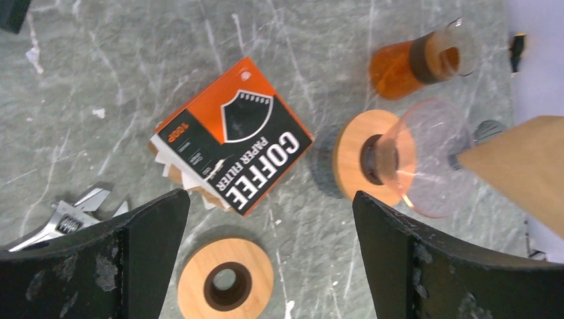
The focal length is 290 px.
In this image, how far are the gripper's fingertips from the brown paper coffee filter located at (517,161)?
20.8 centimeters.
